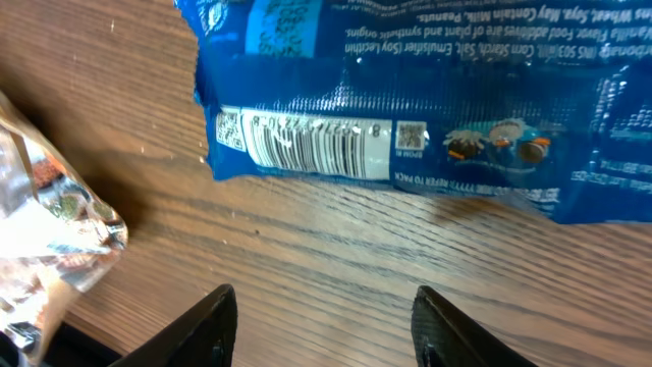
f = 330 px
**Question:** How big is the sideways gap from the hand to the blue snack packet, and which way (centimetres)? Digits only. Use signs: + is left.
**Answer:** -2.0

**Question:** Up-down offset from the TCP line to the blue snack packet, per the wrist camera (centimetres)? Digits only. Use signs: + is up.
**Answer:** 5.9

